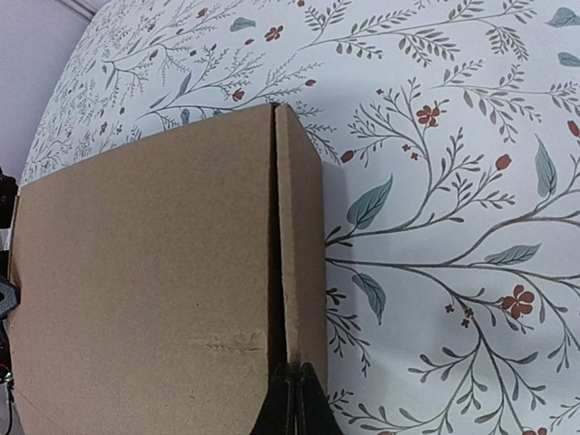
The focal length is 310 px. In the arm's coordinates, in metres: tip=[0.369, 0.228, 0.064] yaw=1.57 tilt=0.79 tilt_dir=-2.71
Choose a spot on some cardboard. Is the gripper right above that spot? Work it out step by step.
Cardboard: pixel (168, 258)
Going straight down, the gripper lands at: (294, 375)
Gap right in the image ≈ -0.055 m
Gap up in the image ≈ 0.043 m
Image right, in the arm's axes = (cos(yaw), sin(yaw)) = (cos(1.57), sin(1.57)) = (0.001, 1.000)
Image up, in the arm's axes = (-sin(yaw), cos(yaw)) = (-1.000, 0.001)
Move = gap right × image right + gap up × image up = -0.055 × (0.001, 1.000) + 0.043 × (-1.000, 0.001) = (-0.043, -0.055) m
New position = tip + move = (0.369, 0.228) + (-0.043, -0.055) = (0.326, 0.173) m
Length of the move = √((-0.043)² + (-0.055)²) = 0.070 m
Lined up (within 0.02 m)? 0.070 ≥ 0.02, so no
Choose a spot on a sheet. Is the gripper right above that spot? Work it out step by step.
Sheet: pixel (438, 108)
Going straight down, the gripper lands at: (294, 375)
Gap right in the image ≈ 0.066 m
Gap up in the image ≈ 0.120 m
Image right, in the arm's axes = (cos(yaw), sin(yaw)) = (cos(1.57), sin(1.57)) = (0.001, 1.000)
Image up, in the arm's axes = (-sin(yaw), cos(yaw)) = (-1.000, 0.001)
Move = gap right × image right + gap up × image up = 0.066 × (0.001, 1.000) + 0.120 × (-1.000, 0.001) = (-0.120, 0.066) m
New position = tip + move = (0.369, 0.228) + (-0.120, 0.066) = (0.249, 0.294) m
Length of the move = √((-0.120)² + 0.066²) = 0.137 m
Lined up (within 0.02 m)? 0.137 ≥ 0.02, so no
